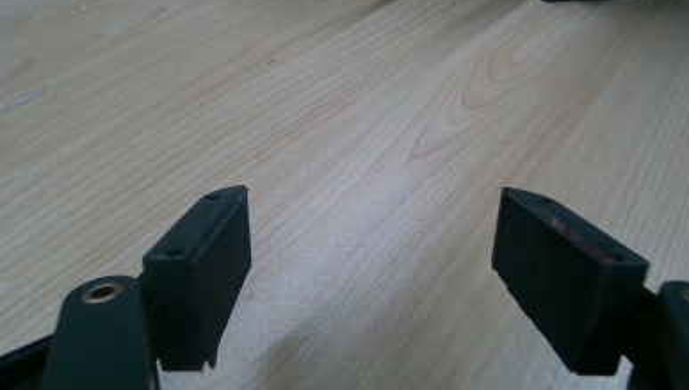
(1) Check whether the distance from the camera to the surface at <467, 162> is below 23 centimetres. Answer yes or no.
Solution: Yes
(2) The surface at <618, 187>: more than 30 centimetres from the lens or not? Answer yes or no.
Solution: No
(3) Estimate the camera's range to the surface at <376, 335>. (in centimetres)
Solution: I'd estimate 11.9 centimetres.
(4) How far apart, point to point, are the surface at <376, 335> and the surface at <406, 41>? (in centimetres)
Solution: I get 18.0 centimetres.
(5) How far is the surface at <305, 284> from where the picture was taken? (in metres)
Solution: 0.130 metres.
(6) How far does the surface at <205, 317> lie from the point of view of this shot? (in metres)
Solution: Somewhere near 0.071 metres.
